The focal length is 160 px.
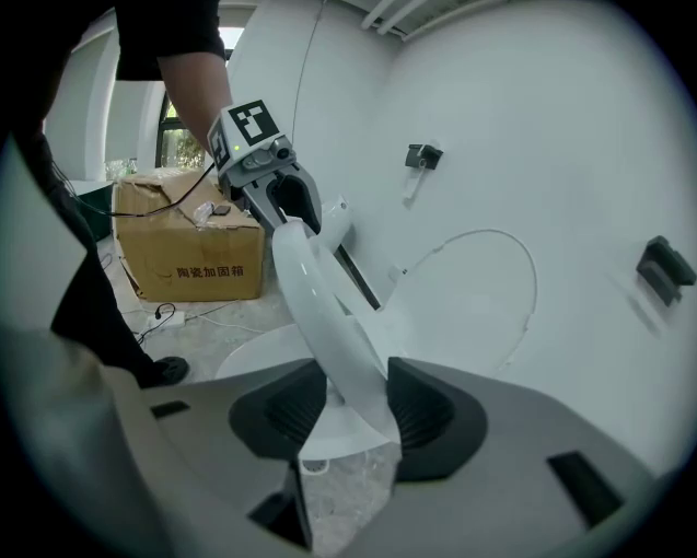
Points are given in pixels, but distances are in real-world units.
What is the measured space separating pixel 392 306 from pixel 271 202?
45.5cm

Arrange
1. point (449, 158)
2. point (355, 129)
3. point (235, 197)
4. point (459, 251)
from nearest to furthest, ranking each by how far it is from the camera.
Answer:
point (235, 197)
point (459, 251)
point (449, 158)
point (355, 129)

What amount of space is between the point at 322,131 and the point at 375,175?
29.59 inches

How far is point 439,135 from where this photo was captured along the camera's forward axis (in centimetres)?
67.3

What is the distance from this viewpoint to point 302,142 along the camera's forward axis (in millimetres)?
1307

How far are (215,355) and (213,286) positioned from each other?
37.1 cm

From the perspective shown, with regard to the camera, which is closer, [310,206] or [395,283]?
[310,206]

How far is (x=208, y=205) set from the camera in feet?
2.179

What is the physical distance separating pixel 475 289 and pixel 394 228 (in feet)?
2.638

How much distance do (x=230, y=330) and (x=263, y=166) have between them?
2.822 feet

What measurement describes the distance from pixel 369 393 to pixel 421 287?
0.419 meters

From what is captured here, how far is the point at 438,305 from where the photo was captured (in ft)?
1.375

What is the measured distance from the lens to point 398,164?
99.1 centimetres

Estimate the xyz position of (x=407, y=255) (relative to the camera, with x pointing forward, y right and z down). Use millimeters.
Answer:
(950, 354, -141)

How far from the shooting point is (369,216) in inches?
52.75

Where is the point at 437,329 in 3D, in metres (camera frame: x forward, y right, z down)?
(0.407, 0.240, 0.139)

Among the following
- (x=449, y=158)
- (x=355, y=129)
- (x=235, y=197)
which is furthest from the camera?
(x=355, y=129)

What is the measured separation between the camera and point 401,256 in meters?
1.002

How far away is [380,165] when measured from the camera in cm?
118.4

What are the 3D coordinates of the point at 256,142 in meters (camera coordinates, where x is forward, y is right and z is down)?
(0.154, -0.115, -0.168)

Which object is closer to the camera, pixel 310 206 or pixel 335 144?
pixel 310 206

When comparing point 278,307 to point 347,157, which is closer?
point 278,307

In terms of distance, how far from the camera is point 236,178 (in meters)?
0.170
